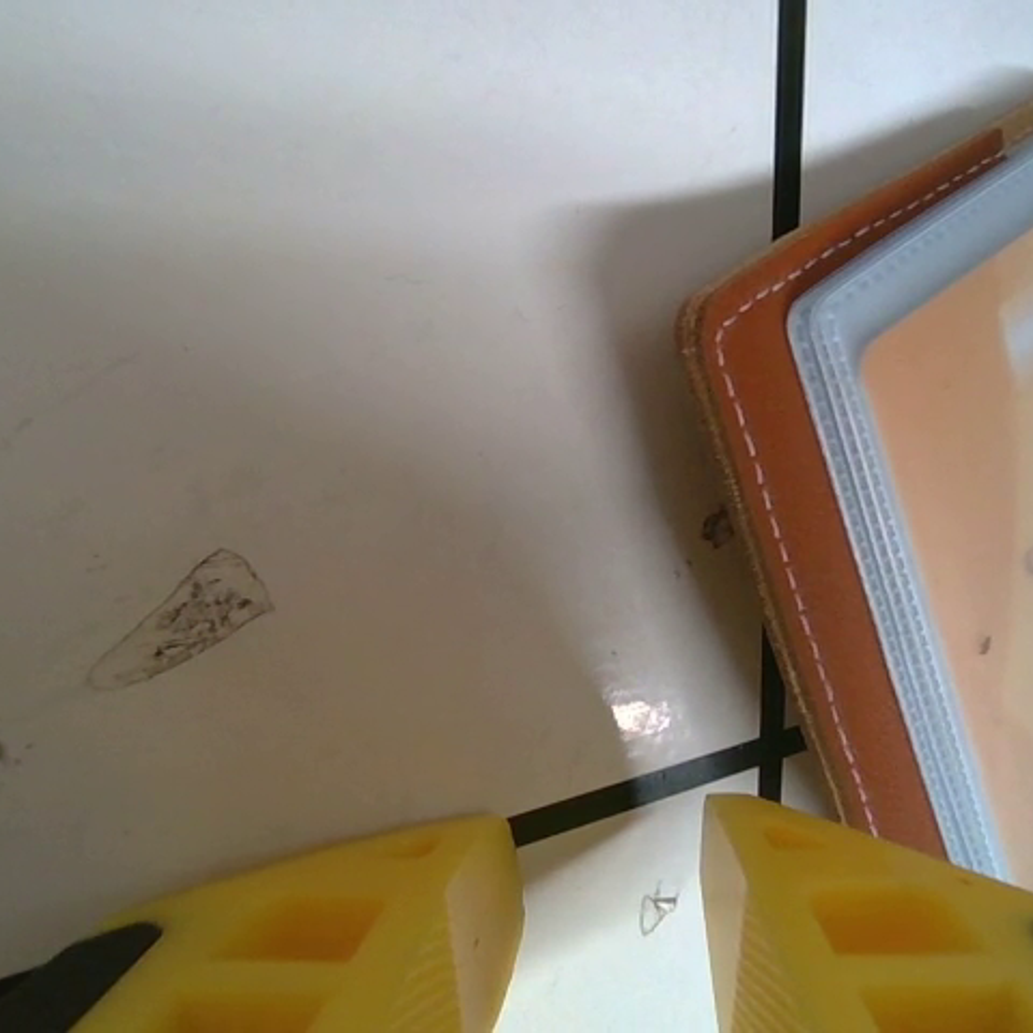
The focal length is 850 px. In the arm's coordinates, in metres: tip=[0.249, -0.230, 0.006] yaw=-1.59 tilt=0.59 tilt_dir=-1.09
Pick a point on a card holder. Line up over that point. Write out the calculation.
Card holder: pixel (932, 377)
Spot straight below the gripper: (583, 821)
Error right in the picture ≈ 0.034 m
Error up in the picture ≈ 0.049 m
Picture right, in the arm's axes = (cos(yaw), sin(yaw)) = (cos(-1.59), sin(-1.59)) = (-0.019, -1.000)
Picture up, in the arm's axes = (-sin(yaw), cos(yaw)) = (1.000, -0.019)
Move = error right × picture right + error up × picture up = 0.034 × (-0.019, -1.000) + 0.049 × (1.000, -0.019) = (0.048, -0.035) m
New position = tip + move = (0.249, -0.230) + (0.048, -0.035) = (0.297, -0.265) m
Length of the move = √(0.048² + (-0.035)²) = 0.059 m
Lined up before moving (within 0.02 m)? 0.059 ≥ 0.02, so no
